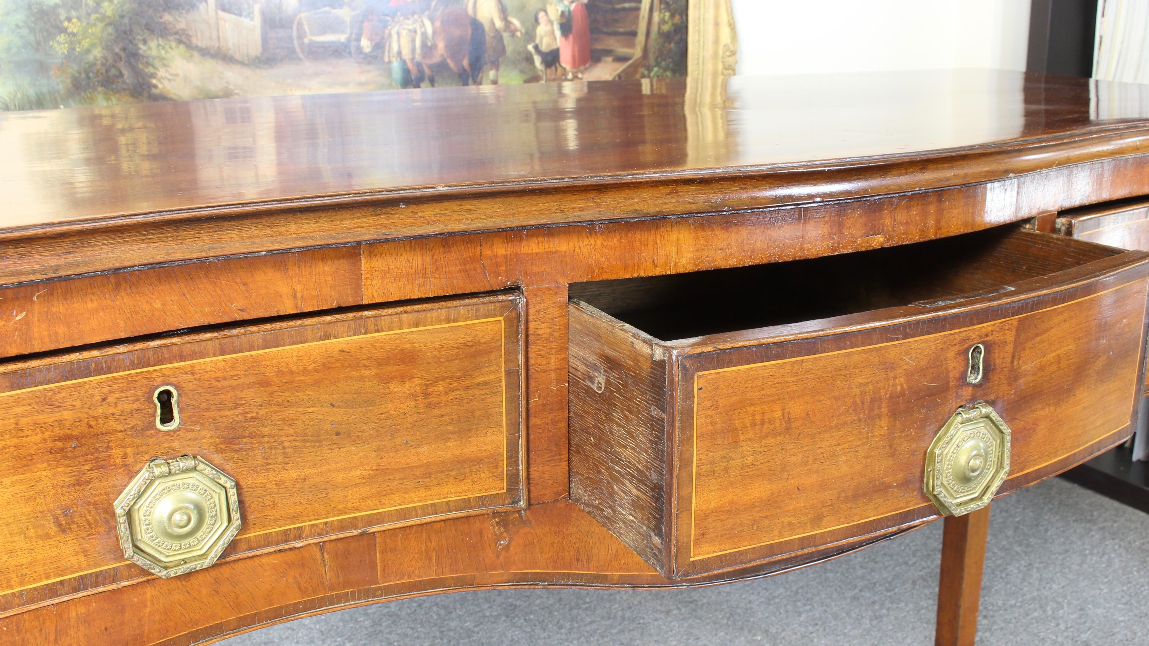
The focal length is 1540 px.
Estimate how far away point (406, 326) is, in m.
1.126
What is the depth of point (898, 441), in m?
1.182
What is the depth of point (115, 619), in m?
1.128
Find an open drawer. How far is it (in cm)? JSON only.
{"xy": [847, 391], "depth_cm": 114.4}
